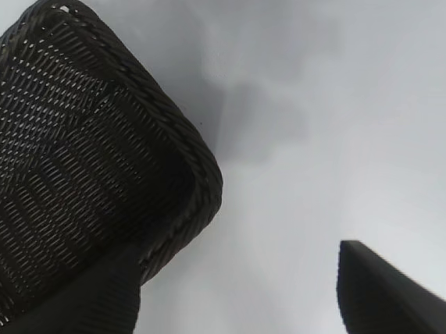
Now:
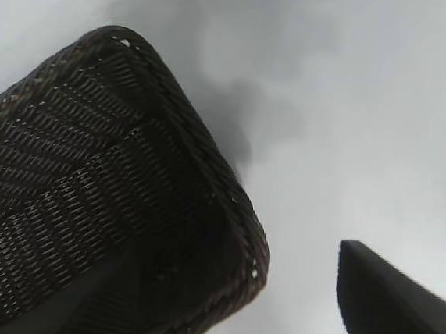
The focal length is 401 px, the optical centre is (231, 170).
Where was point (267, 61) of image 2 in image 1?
[278, 58]
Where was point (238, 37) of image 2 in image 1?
[249, 35]
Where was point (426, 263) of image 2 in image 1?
[439, 260]
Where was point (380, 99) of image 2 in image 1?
[393, 96]
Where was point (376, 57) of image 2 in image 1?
[388, 54]
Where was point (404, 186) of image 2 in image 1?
[416, 184]
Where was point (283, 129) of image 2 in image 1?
[294, 126]
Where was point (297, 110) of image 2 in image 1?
[308, 107]
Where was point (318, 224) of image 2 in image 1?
[330, 221]
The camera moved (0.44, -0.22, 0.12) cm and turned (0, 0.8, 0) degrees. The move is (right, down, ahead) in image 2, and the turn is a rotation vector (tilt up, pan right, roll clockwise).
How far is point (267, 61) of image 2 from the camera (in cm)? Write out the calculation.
Match in image 1: (278, 58)
Lens distortion: small
With the camera's turn undone = (278, 58) rotated by (0, -0.8, 0) degrees = (272, 58)
Parallax in x = 272 - 267 = 5 px, too small to triangulate
Depth ~ 31.7 cm
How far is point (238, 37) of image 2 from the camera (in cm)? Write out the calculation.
Match in image 1: (249, 35)
Lens distortion: small
With the camera's turn undone = (249, 35) rotated by (0, -0.8, 0) degrees = (243, 35)
Parallax in x = 243 - 238 = 5 px, too small to triangulate
Depth ~ 32.3 cm
